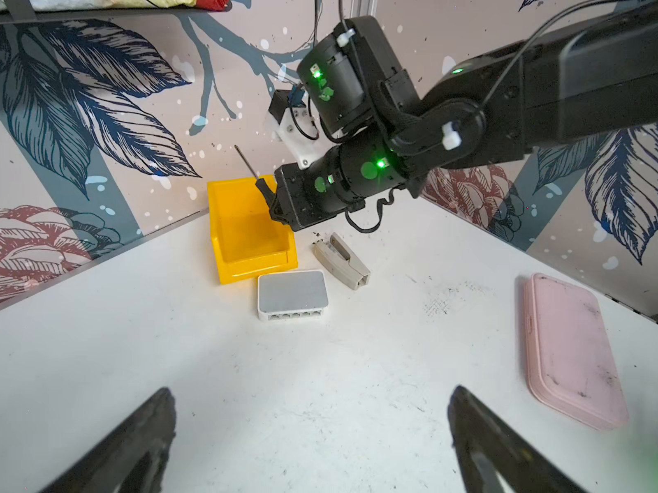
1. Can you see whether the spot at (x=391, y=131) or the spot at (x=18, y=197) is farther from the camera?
the spot at (x=18, y=197)
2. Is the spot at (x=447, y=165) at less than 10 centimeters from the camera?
no
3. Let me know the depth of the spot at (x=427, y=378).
approx. 37.0 centimeters
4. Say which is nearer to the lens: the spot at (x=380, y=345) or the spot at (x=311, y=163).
the spot at (x=311, y=163)
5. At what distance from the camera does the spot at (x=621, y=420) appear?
approx. 33.7 centimeters
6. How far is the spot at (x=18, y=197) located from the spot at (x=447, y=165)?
approx. 54.2 centimeters
